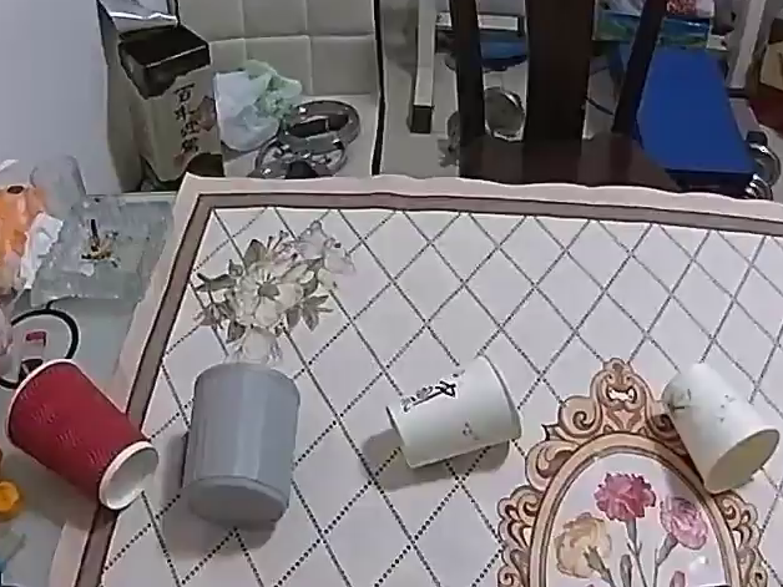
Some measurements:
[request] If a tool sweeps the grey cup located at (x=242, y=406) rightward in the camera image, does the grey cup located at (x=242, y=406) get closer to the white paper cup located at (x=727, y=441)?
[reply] Yes.
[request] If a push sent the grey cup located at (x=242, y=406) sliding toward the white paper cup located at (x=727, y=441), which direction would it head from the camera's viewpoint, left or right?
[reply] Right.
